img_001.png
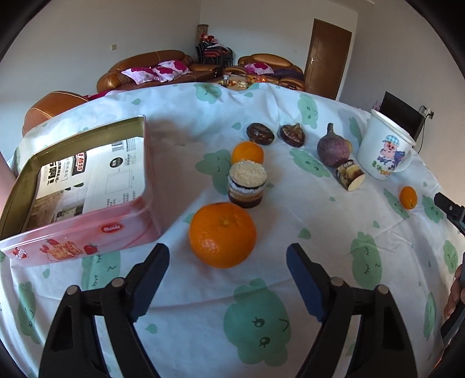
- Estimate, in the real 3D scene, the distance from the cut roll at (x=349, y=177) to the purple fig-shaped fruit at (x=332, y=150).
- 4.3 cm
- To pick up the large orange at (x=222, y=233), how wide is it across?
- 4.5 cm
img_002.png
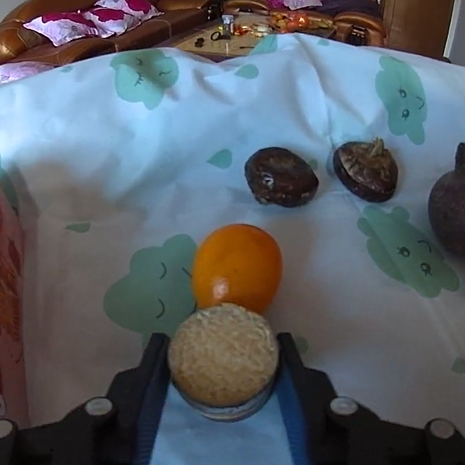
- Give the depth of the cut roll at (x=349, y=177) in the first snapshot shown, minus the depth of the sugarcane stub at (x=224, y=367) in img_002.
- 8.4 cm
